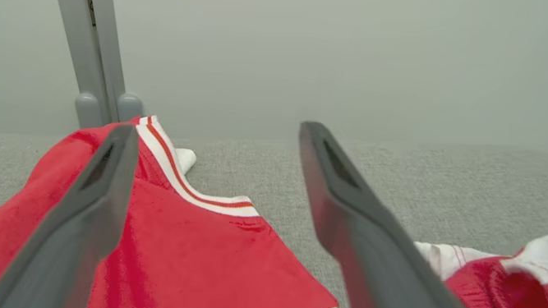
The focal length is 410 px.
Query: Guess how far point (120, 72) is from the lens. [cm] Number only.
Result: 58.8
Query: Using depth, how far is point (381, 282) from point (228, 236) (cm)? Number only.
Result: 18.5
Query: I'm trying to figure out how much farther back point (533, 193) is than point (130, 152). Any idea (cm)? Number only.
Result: 26.6
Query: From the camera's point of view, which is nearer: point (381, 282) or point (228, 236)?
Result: point (381, 282)
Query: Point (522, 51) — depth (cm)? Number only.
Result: 62.8
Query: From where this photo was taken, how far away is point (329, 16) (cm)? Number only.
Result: 56.3
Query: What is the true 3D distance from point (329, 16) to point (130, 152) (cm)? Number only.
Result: 51.6
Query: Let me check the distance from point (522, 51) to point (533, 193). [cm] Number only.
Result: 35.4
